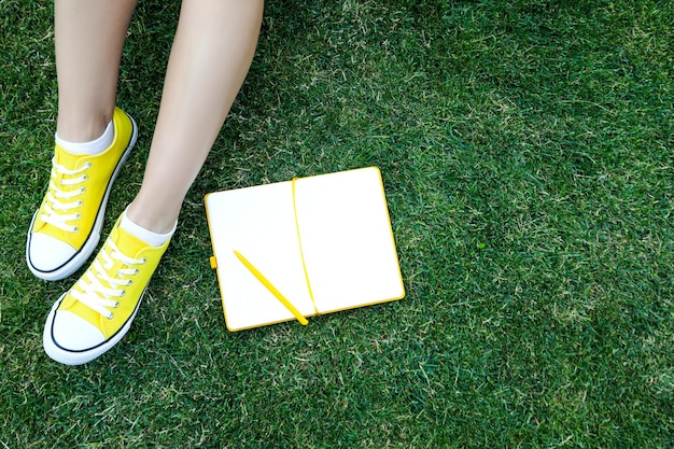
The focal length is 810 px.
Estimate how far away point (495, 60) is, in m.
1.30
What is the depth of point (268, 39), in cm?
127.9
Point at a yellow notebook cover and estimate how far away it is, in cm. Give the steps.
Position in the image: (304, 247)
Edges: (211, 262), (392, 232)
Span in the image = √((392 − 211)² + (262 − 232)²) = 183 px
Actual span ≈ 28.0 cm
Depth = focal length × actual span ÷ span in the image = 810 × 28.0 ÷ 183 = 123.9 cm
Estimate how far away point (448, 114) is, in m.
1.28
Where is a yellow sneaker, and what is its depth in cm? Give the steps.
Position in the image: (75, 205)
Edges: (39, 276), (123, 112)
Span in the image = √((123 − 39)² + (276 − 112)²) = 184 px
Actual span ≈ 26.9 cm
Depth = focal length × actual span ÷ span in the image = 810 × 26.9 ÷ 184 = 118.4 cm
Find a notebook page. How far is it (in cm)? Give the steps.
Position in the image: (263, 249)
Edges: (248, 187), (267, 323)
Span in the image = √((267 − 248)² + (323 − 187)²) = 137 px
Actual span ≈ 20.9 cm
Depth = focal length × actual span ÷ span in the image = 810 × 20.9 ÷ 137 = 123.6 cm
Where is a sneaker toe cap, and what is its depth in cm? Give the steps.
Position in the image: (74, 332)
Edges: (53, 323), (101, 342)
Span in the image = √((101 − 53)² + (342 − 323)²) = 52 px
Actual span ≈ 7.5 cm
Depth = focal length × actual span ÷ span in the image = 810 × 7.5 ÷ 52 = 116.8 cm
